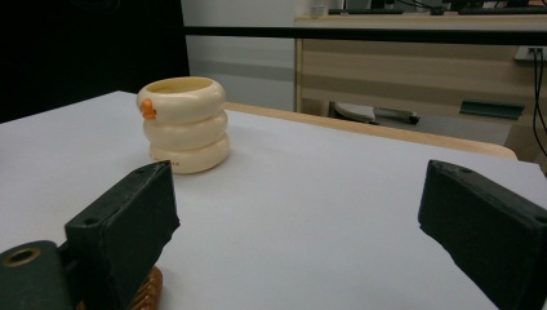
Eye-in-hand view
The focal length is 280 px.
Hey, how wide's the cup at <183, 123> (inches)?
3.8 inches.
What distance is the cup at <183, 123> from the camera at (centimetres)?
31.3 centimetres.
